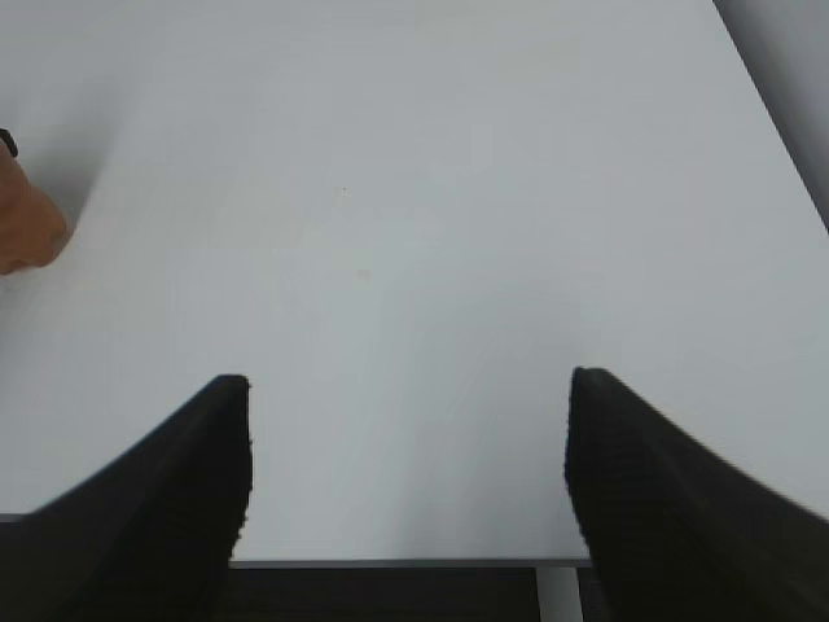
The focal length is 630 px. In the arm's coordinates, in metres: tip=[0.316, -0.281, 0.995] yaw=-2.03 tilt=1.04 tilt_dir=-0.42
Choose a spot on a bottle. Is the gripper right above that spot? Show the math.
Bottle: pixel (25, 232)
Going straight down, the gripper lands at: (431, 617)
Offset right in the image: about -0.245 m
Offset up in the image: about 0.213 m
Image right, in the arm's axes = (cos(yaw), sin(yaw)) = (cos(-2.03), sin(-2.03)) = (-0.443, -0.896)
Image up, in the arm's axes = (-sin(yaw), cos(yaw)) = (0.896, -0.443)
Move = offset right * image right + offset up * image up = -0.245 * (-0.443, -0.896) + 0.213 * (0.896, -0.443) = (0.299, 0.125) m
Target = tip + move = (0.316, -0.281) + (0.299, 0.125) = (0.615, -0.156) m
Distance to move = sqrt(0.299^2 + 0.125^2) = 0.324 m
Lined up (within 0.02 m)? 0.324 >= 0.02, so no
